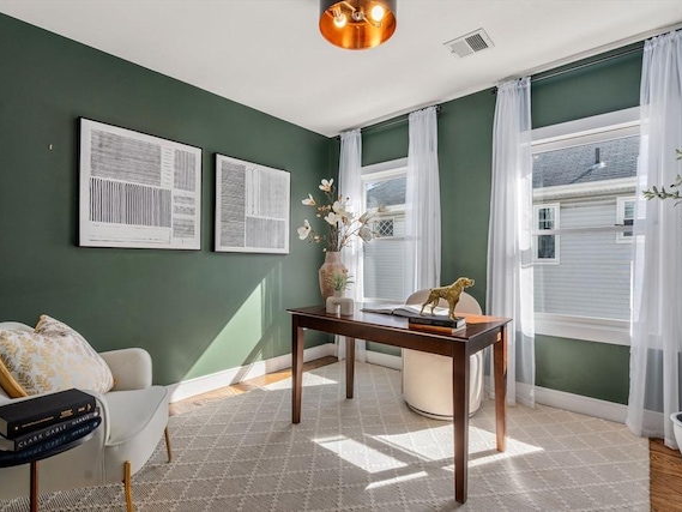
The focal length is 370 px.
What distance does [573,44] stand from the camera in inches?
97.8

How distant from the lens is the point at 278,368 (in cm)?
376

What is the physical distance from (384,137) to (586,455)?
3191 mm

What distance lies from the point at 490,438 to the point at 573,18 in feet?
8.63

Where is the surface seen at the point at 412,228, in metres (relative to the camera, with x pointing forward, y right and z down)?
(3.52, 0.69, -0.27)

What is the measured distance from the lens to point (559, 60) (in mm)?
2673

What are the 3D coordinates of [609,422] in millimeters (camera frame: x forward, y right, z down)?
(2528, 1861, 1154)

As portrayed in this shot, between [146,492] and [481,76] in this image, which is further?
[481,76]

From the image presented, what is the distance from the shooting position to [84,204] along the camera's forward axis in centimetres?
248

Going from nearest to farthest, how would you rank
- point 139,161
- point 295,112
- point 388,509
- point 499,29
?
point 388,509 → point 499,29 → point 139,161 → point 295,112

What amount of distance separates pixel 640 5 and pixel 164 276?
3.62 metres

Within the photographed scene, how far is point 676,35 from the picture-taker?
225 centimetres

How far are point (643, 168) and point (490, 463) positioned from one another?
6.84 feet

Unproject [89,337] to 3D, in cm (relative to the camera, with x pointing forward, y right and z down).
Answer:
(253, -174, 56)

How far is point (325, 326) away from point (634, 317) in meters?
2.02

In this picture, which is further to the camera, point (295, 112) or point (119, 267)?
point (295, 112)

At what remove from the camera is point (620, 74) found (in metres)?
2.53

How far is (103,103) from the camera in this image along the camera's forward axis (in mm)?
2602

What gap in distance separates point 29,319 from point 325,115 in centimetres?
296

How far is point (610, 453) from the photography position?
2119 mm

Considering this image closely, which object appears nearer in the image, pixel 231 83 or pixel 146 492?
pixel 146 492

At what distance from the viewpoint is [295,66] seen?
2.79 m

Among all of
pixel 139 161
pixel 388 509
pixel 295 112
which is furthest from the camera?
pixel 295 112
